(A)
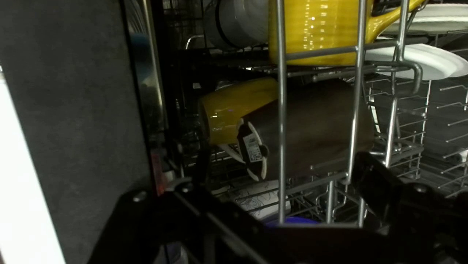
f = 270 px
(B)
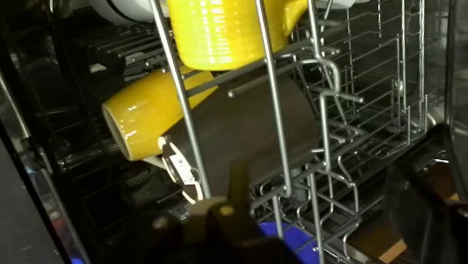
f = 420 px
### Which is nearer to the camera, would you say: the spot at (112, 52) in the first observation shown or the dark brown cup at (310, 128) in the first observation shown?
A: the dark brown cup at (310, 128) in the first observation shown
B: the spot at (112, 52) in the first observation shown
B: the spot at (112, 52) in the first observation shown

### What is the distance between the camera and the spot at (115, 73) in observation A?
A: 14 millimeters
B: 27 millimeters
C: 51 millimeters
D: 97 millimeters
D: 97 millimeters

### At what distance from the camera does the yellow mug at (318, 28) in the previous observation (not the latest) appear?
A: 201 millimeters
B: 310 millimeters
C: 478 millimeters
A: 201 millimeters

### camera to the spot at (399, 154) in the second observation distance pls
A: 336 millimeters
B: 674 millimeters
B: 674 millimeters

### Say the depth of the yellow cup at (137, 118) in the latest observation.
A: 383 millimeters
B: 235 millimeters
A: 383 millimeters

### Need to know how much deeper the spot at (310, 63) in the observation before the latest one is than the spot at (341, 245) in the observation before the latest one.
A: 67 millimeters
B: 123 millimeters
B: 123 millimeters

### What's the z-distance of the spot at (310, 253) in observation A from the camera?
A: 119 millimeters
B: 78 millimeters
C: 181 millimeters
B: 78 millimeters

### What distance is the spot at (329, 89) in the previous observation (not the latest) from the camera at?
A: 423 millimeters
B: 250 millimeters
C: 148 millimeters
B: 250 millimeters

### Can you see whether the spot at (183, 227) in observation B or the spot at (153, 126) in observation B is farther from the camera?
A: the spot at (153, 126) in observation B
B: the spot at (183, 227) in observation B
A: the spot at (153, 126) in observation B

